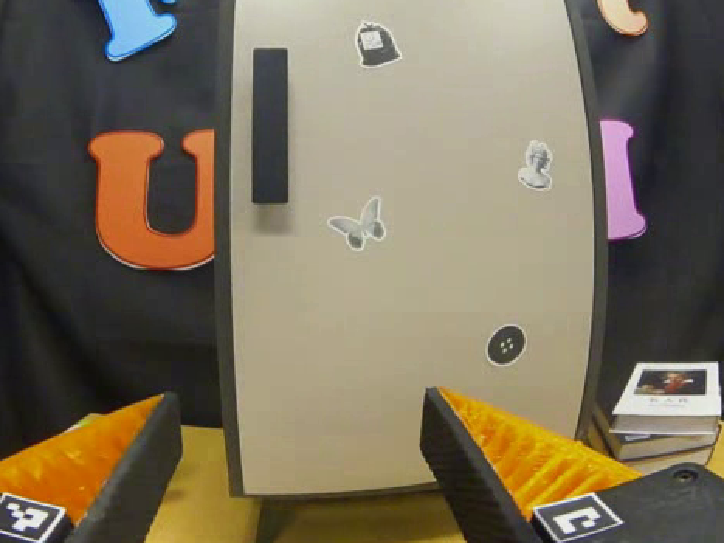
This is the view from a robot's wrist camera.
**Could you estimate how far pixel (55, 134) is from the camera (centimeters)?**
Pixel (55, 134) sits about 79.2 centimeters away.

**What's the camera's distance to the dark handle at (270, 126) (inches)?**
15.9 inches or so.

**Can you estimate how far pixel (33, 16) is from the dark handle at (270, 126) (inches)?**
32.2 inches or so.

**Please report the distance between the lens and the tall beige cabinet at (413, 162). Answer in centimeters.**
It's 43.2 centimeters away.

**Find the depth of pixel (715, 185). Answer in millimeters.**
Roughly 1021 millimeters from the viewpoint.

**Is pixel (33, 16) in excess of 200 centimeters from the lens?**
No

